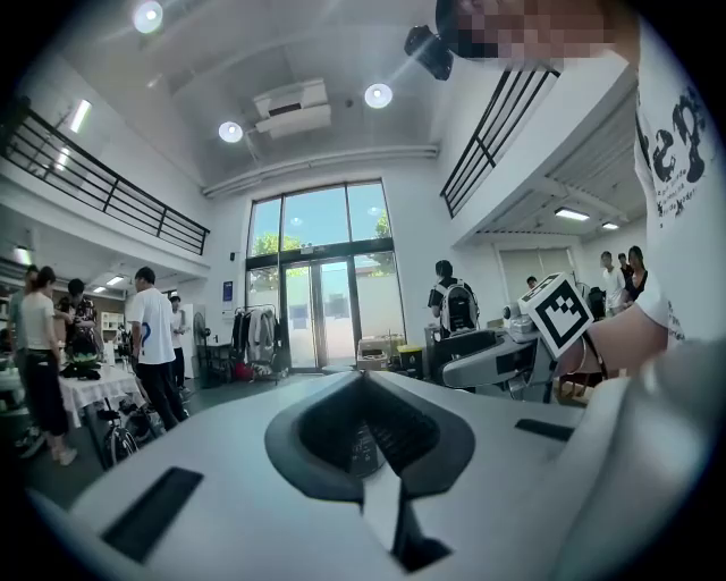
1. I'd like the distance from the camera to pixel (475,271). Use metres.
4.056 metres
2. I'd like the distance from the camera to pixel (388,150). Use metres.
4.112 metres
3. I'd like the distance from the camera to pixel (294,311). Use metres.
4.293 metres
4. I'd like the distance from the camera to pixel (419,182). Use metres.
4.489 metres
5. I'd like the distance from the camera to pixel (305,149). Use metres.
4.304 metres
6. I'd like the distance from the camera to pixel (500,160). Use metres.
1.949 metres
